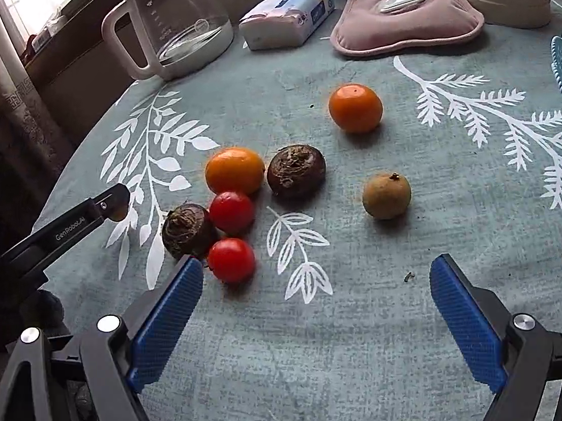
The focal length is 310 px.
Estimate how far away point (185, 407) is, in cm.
12.7
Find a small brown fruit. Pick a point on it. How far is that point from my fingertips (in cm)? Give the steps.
Where the fingertips would meet: at (316, 260), depth ≈ 12.9 cm
Small brown fruit: at (386, 195), depth ≈ 16.8 cm
Forward = object depth - fingertip depth = 16.8 - 12.9 = 3.9 cm
Right of the fingertips ≈ 3.9 cm
Down from the fingertips ≈ -2.5 cm
Distance = √(forward² + right² + down²) = √(3.9² + 3.9² + (-2.5)²) = 6.1 cm
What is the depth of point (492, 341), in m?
0.064
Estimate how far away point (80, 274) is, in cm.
22.3
